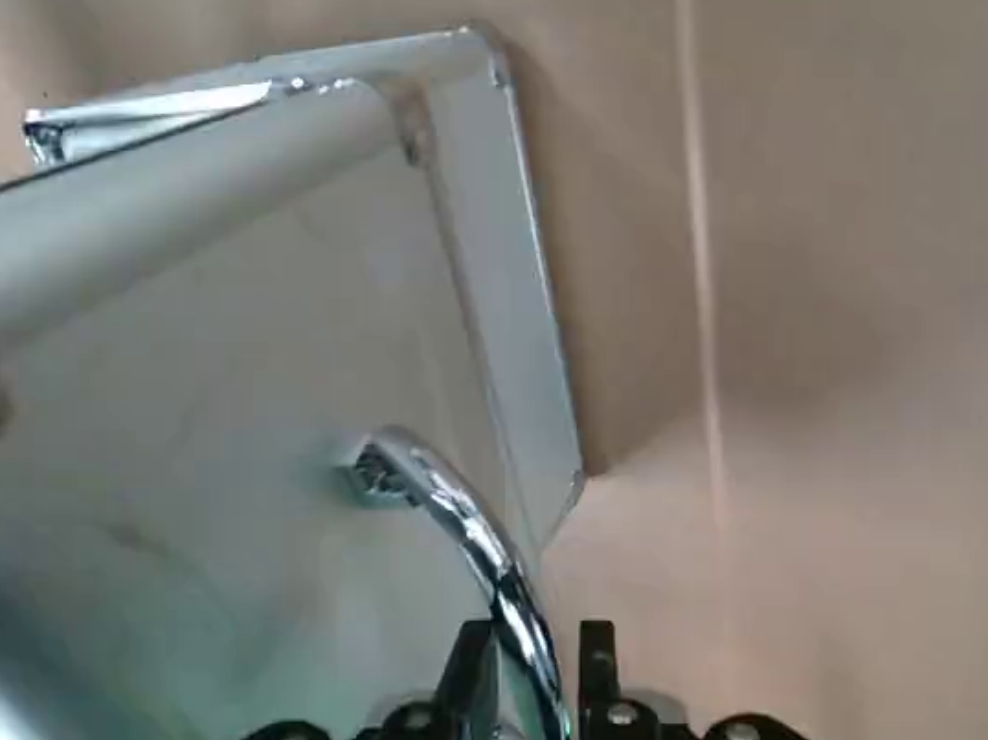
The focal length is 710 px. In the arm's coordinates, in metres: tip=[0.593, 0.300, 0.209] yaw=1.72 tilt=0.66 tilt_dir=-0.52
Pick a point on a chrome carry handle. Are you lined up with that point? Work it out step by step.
Chrome carry handle: pixel (399, 472)
Spot straight below the gripper: (766, 280)
Gap right in the picture ≈ -0.042 m
Gap up in the picture ≈ 0.028 m (as if seen from straight overhead; perspective puts the point's pixel below the landing spot)
Picture right, in the arm's axes = (cos(yaw), sin(yaw)) = (cos(1.72), sin(1.72)) = (-0.149, 0.989)
Picture up, in the arm's axes = (-sin(yaw), cos(yaw)) = (-0.989, -0.149)
Move = gap right * picture right + gap up * picture up = -0.042 * (-0.149, 0.989) + 0.028 * (-0.989, -0.149) = (-0.021, -0.046) m
Target = tip + move = (0.593, 0.300) + (-0.021, -0.046) = (0.572, 0.254) m
Length of the move = sqrt((-0.021)^2 + (-0.046)^2) = 0.051 m
Lined up (within 0.02 m)? 0.051 >= 0.02, so no
